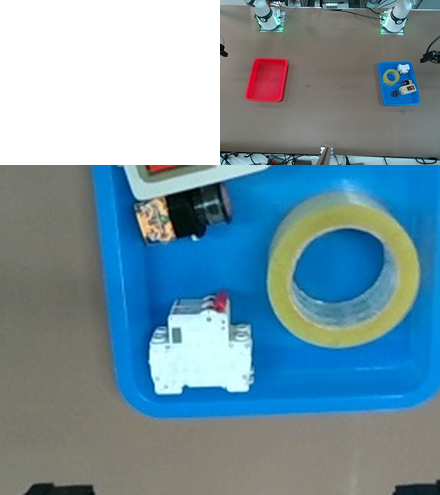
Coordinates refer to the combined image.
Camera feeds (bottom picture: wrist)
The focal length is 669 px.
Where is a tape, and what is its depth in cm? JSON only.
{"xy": [291, 279], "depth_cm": 49.1}
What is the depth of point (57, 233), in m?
0.52
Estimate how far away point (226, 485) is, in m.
0.59
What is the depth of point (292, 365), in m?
0.56
